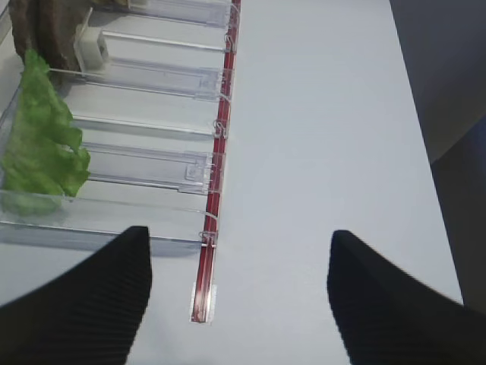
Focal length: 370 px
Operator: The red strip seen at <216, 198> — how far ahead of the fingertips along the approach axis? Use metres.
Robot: 0.18
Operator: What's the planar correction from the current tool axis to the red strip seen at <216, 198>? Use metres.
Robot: left 0.02 and down 0.07
